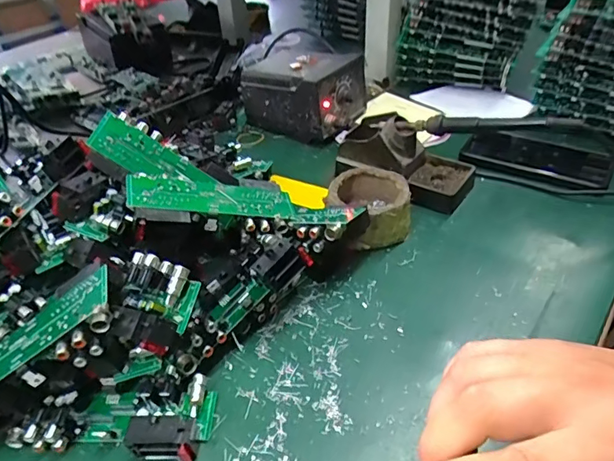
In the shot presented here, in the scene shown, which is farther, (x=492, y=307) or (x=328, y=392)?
(x=492, y=307)

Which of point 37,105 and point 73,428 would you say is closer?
point 73,428

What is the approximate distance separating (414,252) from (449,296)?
0.211ft

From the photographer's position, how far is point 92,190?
0.391 m

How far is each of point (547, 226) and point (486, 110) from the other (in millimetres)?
284

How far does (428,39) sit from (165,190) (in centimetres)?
50.9

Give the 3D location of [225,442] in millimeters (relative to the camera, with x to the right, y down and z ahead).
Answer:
(-57, 147, 321)

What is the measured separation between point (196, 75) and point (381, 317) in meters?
0.611

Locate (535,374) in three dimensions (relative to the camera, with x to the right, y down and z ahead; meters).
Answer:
(0.094, 0.059, 0.190)

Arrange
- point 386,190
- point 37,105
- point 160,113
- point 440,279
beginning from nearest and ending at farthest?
point 440,279
point 386,190
point 160,113
point 37,105

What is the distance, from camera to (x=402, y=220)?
1.506 feet

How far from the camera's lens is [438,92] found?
696 millimetres

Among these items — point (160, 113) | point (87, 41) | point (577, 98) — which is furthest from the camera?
point (87, 41)

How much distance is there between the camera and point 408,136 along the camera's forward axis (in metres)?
0.511

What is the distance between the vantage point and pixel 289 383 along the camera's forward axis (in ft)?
1.162

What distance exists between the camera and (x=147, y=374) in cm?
33.5

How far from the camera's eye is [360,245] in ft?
1.508

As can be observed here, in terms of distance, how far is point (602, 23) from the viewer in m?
0.500

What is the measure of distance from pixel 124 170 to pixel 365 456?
0.311m

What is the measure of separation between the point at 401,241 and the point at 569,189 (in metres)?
0.204

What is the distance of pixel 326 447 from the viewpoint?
0.315 meters

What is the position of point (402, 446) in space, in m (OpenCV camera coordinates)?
(0.065, 0.146, 0.312)

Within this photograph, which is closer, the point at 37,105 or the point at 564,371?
the point at 564,371
